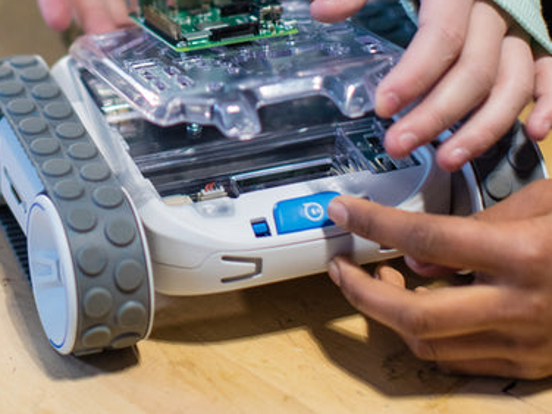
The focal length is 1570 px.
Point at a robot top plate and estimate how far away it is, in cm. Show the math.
Pixel: (242, 71)
Endpoints: (84, 68), (400, 56)
Size in the image = sqrt((400 - 84)^2 + (68 - 56)^2) = 316 px
Real size: about 12.0 cm
Depth = focal length * real size / size in the image = 1570 * 12.0 / 316 = 59.6 cm
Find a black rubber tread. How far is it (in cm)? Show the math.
Pixel: (78, 203)
Endpoints: (18, 59), (138, 341)
Size in the image = sqrt((138 - 18)^2 + (341 - 59)^2) = 306 px
Real size: about 10.7 cm
Depth = focal length * real size / size in the image = 1570 * 10.7 / 306 = 54.9 cm
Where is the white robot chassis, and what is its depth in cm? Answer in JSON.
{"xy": [198, 153], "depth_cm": 58.1}
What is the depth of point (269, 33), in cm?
61.8
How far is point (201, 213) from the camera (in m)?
0.553
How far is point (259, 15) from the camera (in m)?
0.615
